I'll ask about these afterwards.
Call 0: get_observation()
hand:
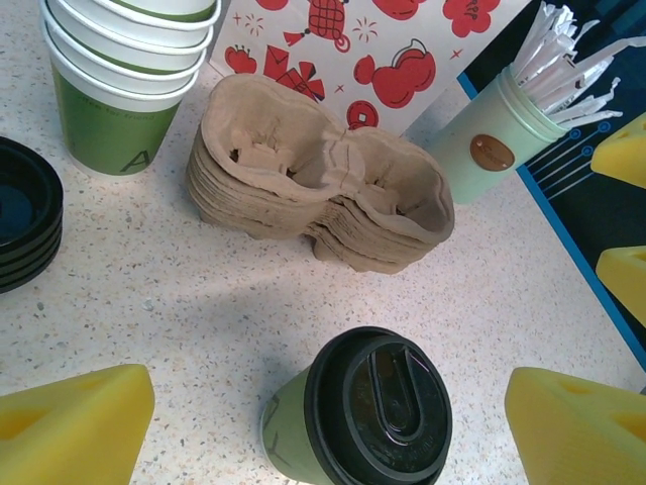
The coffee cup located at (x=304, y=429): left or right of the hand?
left
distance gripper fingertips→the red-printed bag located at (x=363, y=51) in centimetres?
33.7
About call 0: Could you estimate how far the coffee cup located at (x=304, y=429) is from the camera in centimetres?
19.7
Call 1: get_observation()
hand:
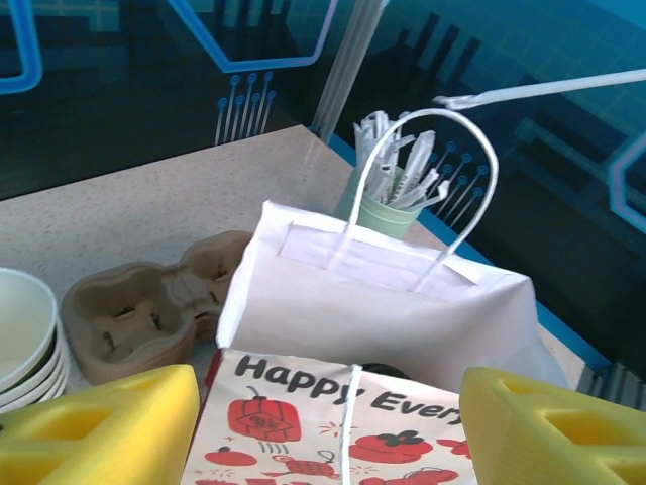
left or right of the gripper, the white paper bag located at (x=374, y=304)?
right
